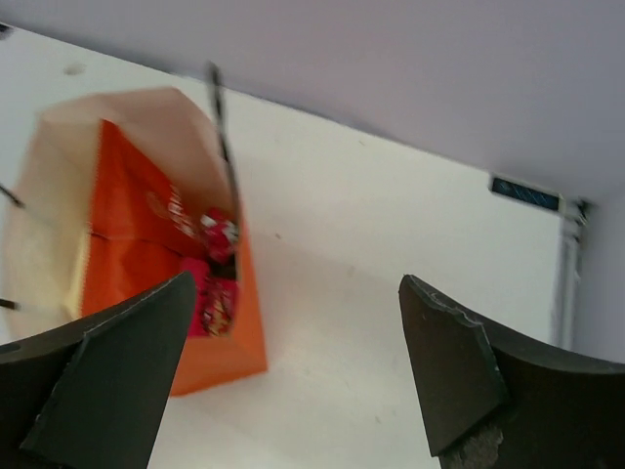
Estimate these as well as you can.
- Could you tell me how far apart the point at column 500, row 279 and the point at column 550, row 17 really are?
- 31.7 cm
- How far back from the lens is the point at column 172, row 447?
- 43.6 cm
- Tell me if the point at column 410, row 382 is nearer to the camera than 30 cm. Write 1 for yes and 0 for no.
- 0
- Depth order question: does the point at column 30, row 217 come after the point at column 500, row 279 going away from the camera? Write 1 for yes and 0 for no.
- 0
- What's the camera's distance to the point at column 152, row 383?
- 11.1 cm
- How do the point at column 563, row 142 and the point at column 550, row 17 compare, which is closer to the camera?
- the point at column 550, row 17
